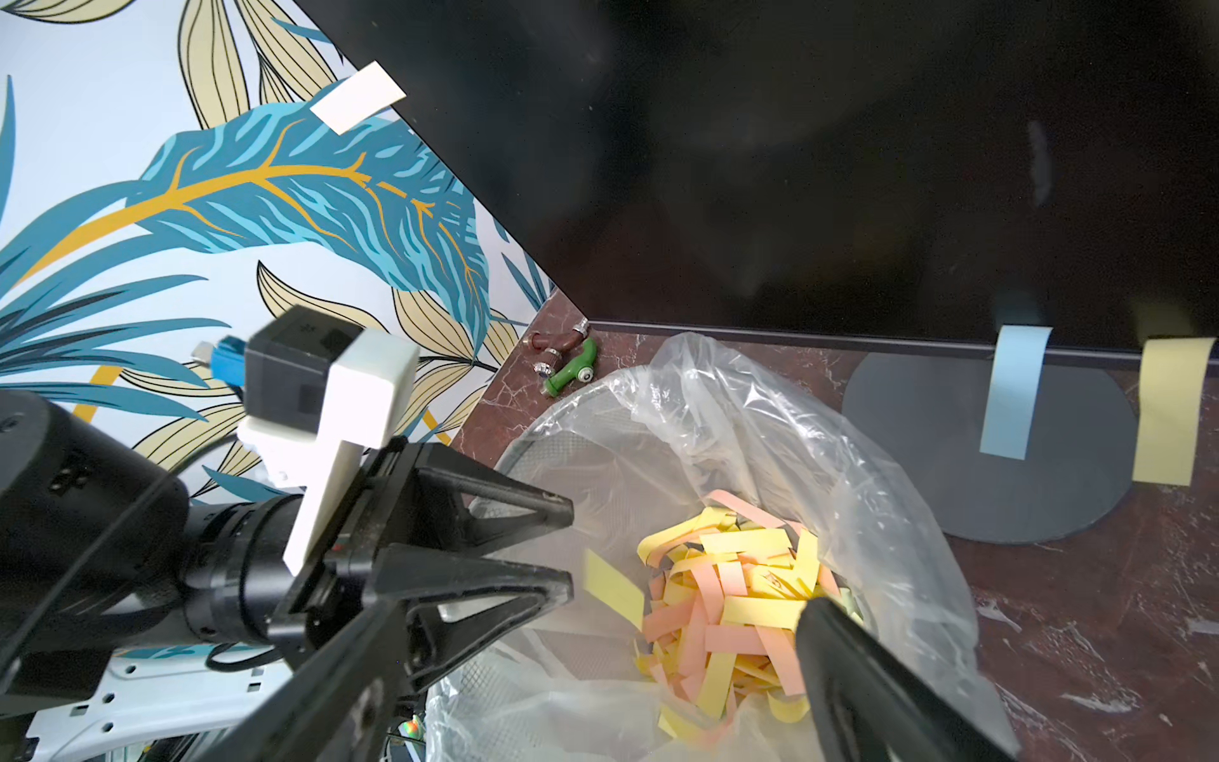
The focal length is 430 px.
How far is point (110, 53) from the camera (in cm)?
39.1
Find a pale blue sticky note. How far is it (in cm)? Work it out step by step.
Position in the image: (1022, 340)
Edge pixels: (999, 455), (1026, 326)
Apparent size = sqrt((1026 - 999)^2 + (455 - 326)^2) = 132 px
Physical size: about 7.0 cm
Depth = focal length * physical size / apparent size = 430 * 7.0 / 132 = 22.8 cm
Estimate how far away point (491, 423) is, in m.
0.68
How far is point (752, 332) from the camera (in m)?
0.33
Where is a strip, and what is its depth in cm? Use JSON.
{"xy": [721, 496], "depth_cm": 33.7}
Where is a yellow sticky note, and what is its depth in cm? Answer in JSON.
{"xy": [607, 585], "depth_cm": 35.1}
